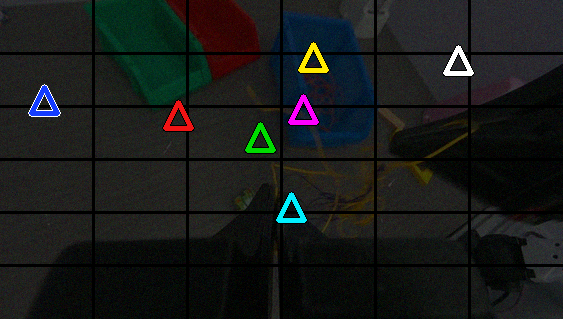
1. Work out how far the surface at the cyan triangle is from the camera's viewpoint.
11.5 cm
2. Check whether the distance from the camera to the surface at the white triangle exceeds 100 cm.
no
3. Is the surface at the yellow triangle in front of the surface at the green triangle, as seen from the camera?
no
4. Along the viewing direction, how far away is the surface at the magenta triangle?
47.0 cm
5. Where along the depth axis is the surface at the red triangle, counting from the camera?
50.6 cm
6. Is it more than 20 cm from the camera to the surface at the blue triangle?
yes
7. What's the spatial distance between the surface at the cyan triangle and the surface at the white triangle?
81.3 cm
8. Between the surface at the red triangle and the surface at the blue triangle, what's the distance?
19.9 cm
